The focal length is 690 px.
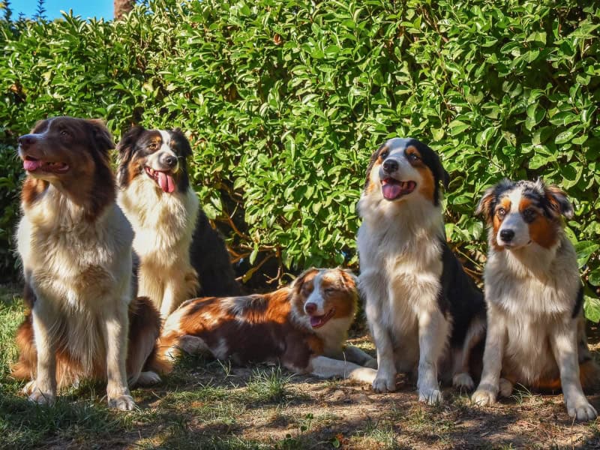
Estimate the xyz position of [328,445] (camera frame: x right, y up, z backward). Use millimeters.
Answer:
(155, -1214, -3781)

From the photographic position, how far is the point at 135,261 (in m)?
5.43

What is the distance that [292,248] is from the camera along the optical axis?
6.89 meters

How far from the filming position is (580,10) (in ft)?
17.5

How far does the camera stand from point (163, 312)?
6.63 m

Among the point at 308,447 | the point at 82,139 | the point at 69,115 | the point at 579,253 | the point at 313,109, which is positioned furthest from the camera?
the point at 69,115

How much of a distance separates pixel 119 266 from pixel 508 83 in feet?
10.8

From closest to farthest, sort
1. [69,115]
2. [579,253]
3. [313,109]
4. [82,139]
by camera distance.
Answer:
[82,139]
[579,253]
[313,109]
[69,115]

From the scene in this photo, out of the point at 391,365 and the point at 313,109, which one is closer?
the point at 391,365

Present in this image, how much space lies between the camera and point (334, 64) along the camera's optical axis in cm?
636

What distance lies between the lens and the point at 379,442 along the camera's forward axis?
12.4 ft

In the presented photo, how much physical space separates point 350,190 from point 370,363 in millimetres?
1582

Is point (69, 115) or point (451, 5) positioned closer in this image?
point (451, 5)

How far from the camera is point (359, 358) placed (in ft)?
19.3

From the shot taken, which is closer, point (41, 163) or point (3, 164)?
point (41, 163)

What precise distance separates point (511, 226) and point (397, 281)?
915 millimetres

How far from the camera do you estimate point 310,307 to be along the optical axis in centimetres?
554

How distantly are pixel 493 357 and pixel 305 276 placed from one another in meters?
1.83

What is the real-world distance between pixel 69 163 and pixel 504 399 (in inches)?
128

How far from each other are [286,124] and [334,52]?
0.88 m

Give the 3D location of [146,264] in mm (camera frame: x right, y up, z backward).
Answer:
(-1457, -374, -6535)

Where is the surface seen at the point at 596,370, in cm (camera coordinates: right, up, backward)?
(208, -102, -482)

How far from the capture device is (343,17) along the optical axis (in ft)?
20.1
